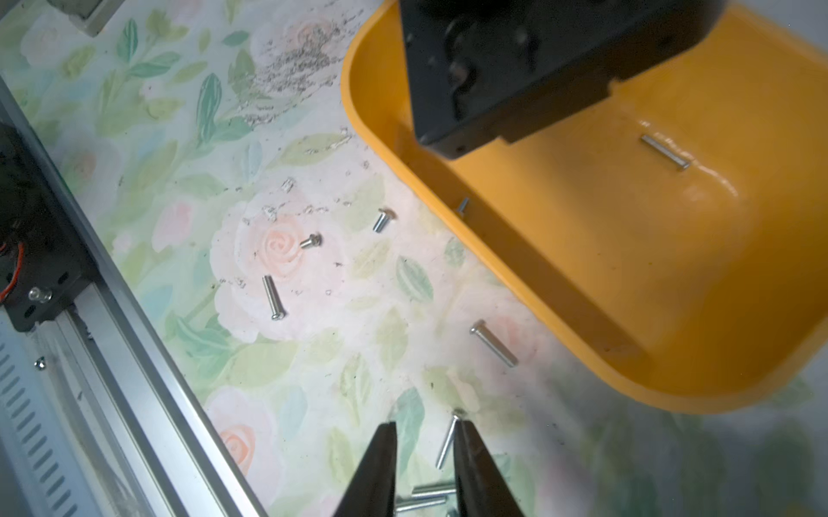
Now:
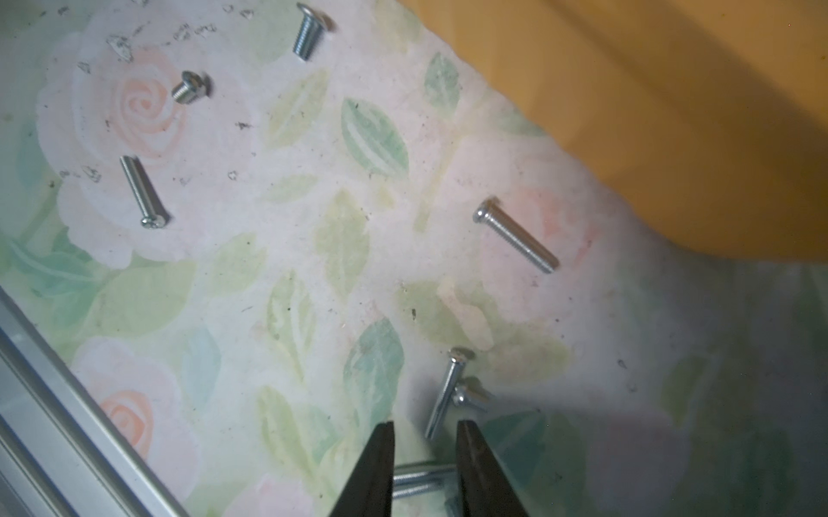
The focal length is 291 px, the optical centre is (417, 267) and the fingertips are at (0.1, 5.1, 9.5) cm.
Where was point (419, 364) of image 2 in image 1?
[433, 419]
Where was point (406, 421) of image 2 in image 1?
[424, 456]
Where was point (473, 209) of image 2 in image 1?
[469, 325]
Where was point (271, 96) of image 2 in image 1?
[356, 249]
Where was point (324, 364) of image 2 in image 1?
[373, 414]
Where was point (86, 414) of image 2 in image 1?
[208, 440]
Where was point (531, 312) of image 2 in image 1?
[501, 389]
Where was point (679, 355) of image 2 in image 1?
[588, 422]
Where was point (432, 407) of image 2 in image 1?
[441, 448]
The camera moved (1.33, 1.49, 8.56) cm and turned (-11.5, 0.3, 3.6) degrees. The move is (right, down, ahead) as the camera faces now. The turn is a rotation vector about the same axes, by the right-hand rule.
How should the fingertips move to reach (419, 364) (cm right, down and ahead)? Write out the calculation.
In image 1: (433, 419)
Lens distortion: small
Corrected for the turn = (433, 419) rotated by (11.5, -0.3, -3.6) degrees = (437, 350)
Disparity in x = 437 - 419 = 18 px
Pixels from centre = 437 - 417 = 20 px
Depth = (focal length * move right - pixels from centre * move ahead) / disparity = (291 * 1.33 - 20 * 8.56) / 18 = (387.03 - 171.2) / 18 = 215.83 / 18 = 12.0 cm
Right of the camera: about 0.1 cm
Down from the camera: about 3.7 cm
Offset = (right, down, depth) - fingertips = (0.1, 3.7, 12.0) - (0.1, 5.1, 9.5) = (0.0, -1.4, 2.5) cm
Between the fingers? no
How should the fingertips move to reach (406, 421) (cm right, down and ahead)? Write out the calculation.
In image 1: (424, 456)
Lens distortion: small, but non-square pixels can throw off triangulation
Estimated depth: about 11.4 cm
Right of the camera: about -0.4 cm
Down from the camera: about 5.6 cm
Offset = (right, down, depth) - fingertips = (-0.4, 5.6, 11.4) - (0.1, 5.1, 9.5) = (-0.5, 0.5, 1.9) cm
Between the fingers? maybe
